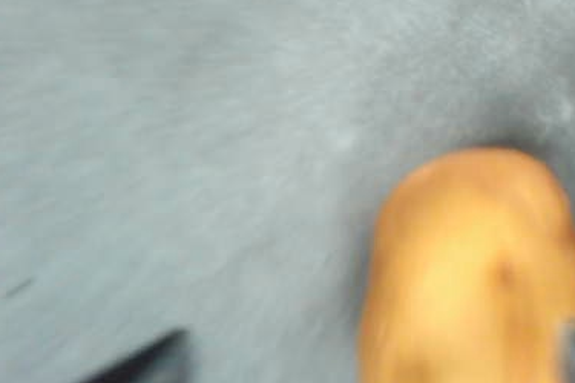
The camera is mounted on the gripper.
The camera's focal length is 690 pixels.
How far must the end effector move forward until its tips are level with the potato seen at (474, 330)?
0.6 inches.

pointing line of jaws within 1.7 inches of the potato seen at (474, 330)
A: No
B: Yes
B

